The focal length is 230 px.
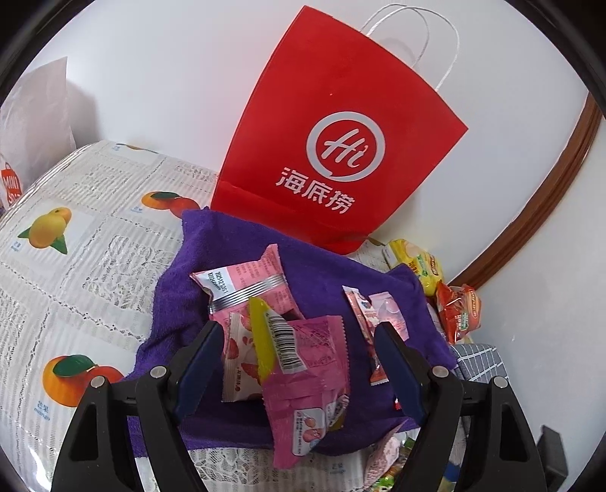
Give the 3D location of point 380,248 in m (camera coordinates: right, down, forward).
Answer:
(0.167, -0.030, 0.460)

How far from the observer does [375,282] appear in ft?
1.030

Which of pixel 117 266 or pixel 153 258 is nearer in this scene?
pixel 117 266

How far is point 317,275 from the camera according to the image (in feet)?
0.933

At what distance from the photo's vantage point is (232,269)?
17.3cm

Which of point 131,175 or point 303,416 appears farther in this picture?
point 131,175

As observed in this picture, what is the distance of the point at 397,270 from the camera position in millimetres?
358

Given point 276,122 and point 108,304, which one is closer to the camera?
point 108,304

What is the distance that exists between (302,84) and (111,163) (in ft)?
0.977

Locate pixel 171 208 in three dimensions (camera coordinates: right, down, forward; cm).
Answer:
(-16.1, -6.9, 25.4)

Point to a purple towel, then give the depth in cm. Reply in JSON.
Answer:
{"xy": [322, 273], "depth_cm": 28.8}

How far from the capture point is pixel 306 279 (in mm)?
277

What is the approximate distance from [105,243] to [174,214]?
97 millimetres

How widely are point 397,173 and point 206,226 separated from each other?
22.1 centimetres

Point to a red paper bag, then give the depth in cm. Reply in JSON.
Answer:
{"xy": [340, 133], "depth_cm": 20.7}

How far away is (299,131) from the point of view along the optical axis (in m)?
0.208

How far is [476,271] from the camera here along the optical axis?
1.800 ft

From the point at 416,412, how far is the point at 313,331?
0.096m

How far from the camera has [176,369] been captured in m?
0.072
